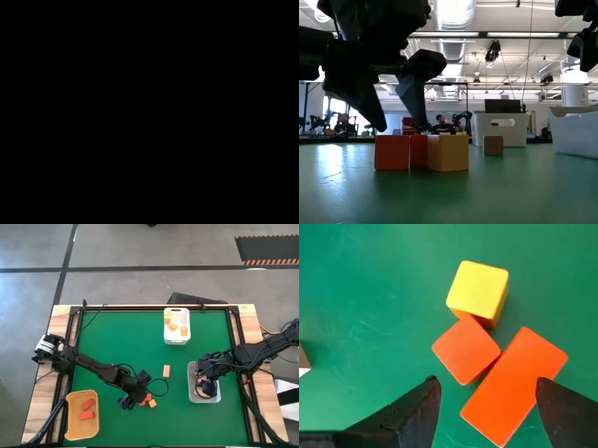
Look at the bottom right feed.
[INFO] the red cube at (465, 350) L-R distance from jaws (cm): left by 1.2
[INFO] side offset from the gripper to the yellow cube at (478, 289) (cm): left by 0.5
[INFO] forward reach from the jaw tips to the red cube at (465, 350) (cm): 1.5
